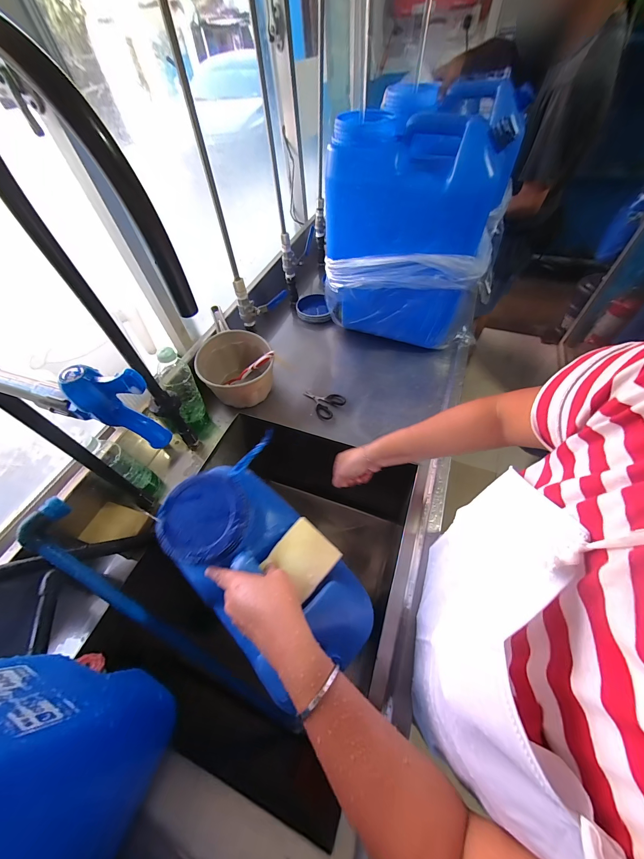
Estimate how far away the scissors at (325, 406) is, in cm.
70.4
